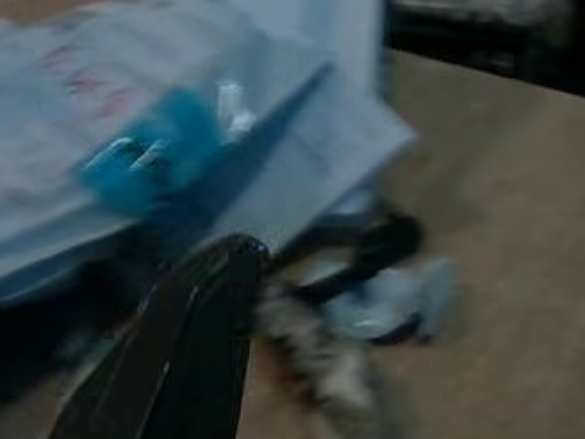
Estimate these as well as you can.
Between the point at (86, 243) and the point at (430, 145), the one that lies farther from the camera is the point at (430, 145).
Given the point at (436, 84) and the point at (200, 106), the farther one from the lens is the point at (436, 84).
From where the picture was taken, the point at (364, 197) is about 12.8 inches away.
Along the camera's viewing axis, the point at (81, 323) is 11.9 inches out.
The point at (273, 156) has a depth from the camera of 13.0 inches.
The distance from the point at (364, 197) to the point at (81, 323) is 4.9 inches.
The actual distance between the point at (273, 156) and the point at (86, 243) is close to 3.6 inches.
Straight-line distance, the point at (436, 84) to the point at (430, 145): 2.5 inches.
